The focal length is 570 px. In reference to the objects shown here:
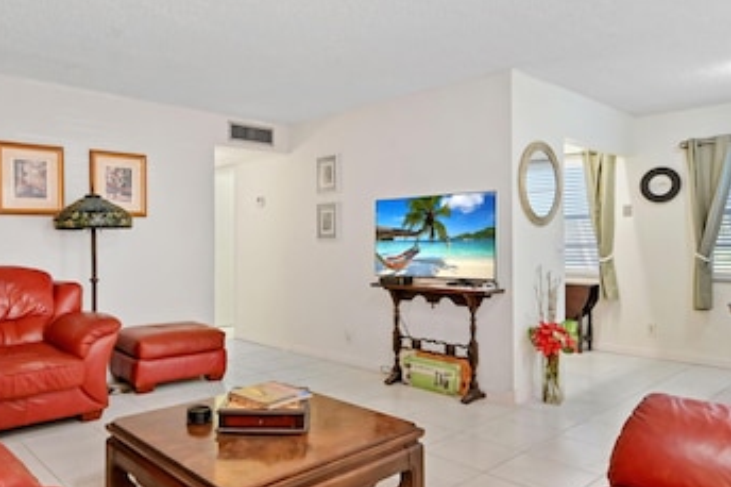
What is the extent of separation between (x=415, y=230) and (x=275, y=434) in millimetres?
2743

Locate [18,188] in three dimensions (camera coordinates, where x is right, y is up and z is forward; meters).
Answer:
(-2.67, 0.43, 4.08)

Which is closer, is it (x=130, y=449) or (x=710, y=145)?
(x=130, y=449)

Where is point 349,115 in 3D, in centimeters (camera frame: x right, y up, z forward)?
(-18, 121, 534)

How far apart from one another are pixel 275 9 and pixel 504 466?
2.68 meters

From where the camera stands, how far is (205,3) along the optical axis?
2.86 metres

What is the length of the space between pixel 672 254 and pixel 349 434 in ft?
15.0

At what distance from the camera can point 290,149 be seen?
5953 millimetres

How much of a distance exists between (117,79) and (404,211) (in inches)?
99.2

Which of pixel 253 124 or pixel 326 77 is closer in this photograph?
pixel 326 77

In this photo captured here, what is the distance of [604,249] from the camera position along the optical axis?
19.9 ft

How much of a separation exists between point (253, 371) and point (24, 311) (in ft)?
6.48

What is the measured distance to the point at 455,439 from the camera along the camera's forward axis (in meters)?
3.42

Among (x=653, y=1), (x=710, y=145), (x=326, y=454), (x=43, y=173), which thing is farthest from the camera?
(x=710, y=145)

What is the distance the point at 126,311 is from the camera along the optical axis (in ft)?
15.5

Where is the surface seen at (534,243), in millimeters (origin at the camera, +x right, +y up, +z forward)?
(1245, 7, 4438)

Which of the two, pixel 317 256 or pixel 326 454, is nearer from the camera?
pixel 326 454

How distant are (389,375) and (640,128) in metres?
3.54

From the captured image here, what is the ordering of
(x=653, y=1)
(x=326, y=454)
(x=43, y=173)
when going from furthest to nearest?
(x=43, y=173), (x=653, y=1), (x=326, y=454)

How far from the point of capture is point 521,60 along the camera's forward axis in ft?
13.1

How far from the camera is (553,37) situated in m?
3.54

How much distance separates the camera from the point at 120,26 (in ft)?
10.2

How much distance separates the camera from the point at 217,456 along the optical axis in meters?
2.06
